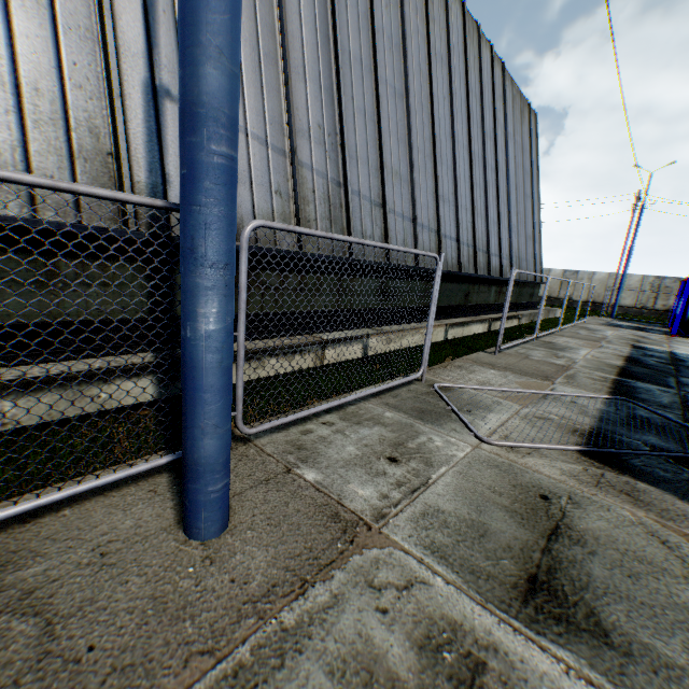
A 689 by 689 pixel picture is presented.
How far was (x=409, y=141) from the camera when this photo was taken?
949 cm

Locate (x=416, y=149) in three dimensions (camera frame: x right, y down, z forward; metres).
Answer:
(2.05, -5.59, 9.86)

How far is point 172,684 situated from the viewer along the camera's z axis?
1517 millimetres

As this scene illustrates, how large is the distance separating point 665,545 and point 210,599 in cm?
332

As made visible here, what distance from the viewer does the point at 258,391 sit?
5.11m

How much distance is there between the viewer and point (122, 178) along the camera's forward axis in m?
4.36

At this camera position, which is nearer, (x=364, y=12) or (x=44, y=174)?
(x=44, y=174)

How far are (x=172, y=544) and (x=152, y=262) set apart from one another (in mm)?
3779

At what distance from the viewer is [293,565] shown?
7.11 ft

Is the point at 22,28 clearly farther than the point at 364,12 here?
No

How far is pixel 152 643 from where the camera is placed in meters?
1.67

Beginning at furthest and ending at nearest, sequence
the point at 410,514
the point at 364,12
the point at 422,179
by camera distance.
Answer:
the point at 422,179, the point at 364,12, the point at 410,514

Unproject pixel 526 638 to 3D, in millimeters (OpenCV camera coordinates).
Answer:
(985, 1589, 1859)

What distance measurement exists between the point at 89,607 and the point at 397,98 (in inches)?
440

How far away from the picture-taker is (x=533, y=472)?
3.52 m

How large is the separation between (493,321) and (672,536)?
440 inches

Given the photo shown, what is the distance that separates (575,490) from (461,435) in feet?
4.02

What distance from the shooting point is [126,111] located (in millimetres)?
4445

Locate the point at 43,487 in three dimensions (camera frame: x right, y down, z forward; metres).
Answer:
(-2.47, 1.17, 2.83)

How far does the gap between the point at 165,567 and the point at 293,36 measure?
8447 mm

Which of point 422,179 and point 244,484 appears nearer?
point 244,484

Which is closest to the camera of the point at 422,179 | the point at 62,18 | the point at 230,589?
the point at 230,589

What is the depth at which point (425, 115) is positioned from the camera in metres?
10.3
